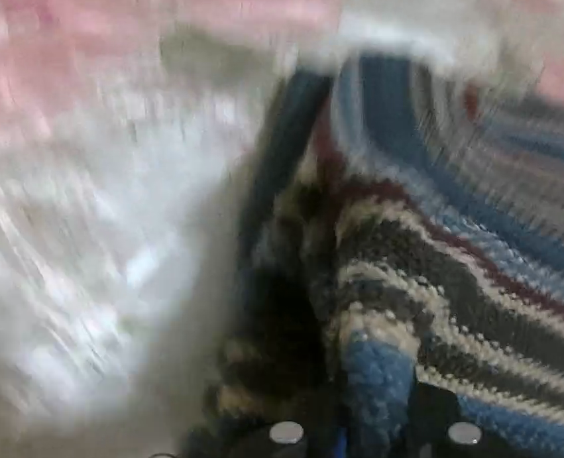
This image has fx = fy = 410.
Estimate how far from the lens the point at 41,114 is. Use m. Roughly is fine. 0.20 m
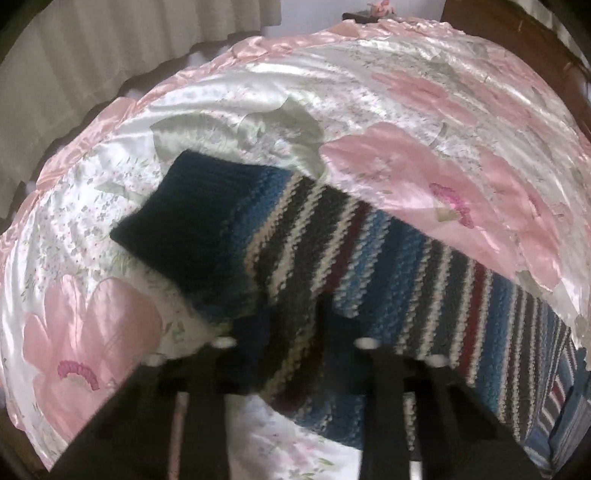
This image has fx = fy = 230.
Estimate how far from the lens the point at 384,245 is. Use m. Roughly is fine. 0.14 m
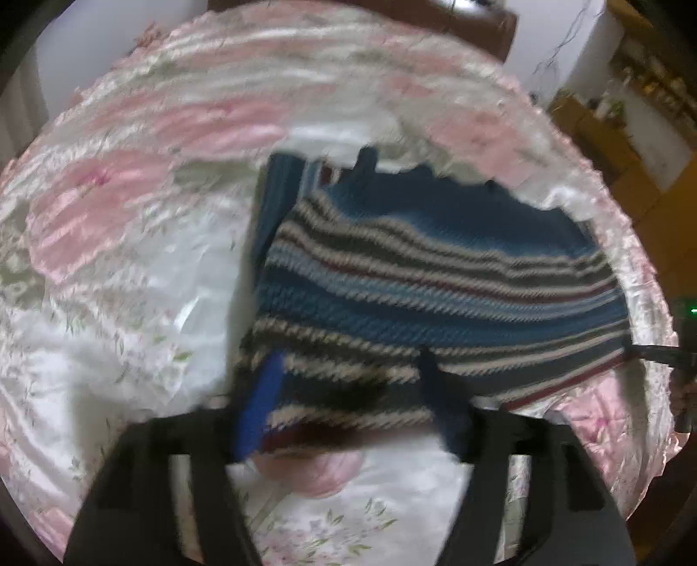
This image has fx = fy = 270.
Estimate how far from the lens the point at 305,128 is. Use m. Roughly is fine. 0.30 m
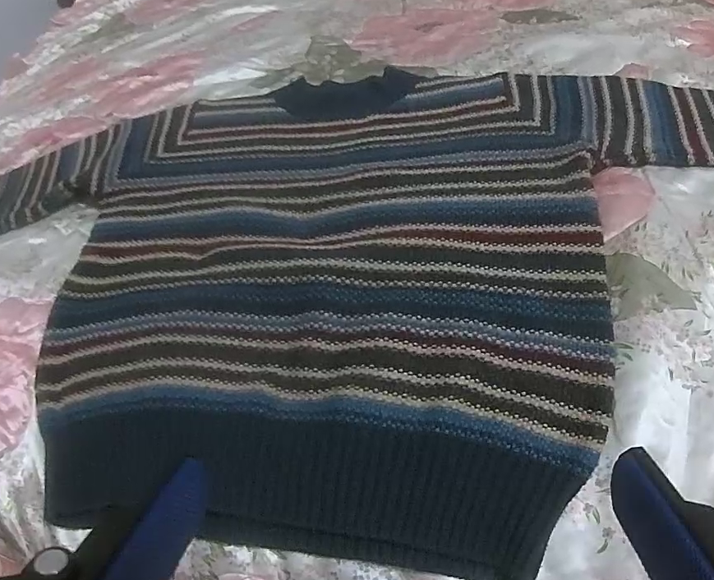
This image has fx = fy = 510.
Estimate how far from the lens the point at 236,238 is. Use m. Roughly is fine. 0.47 m
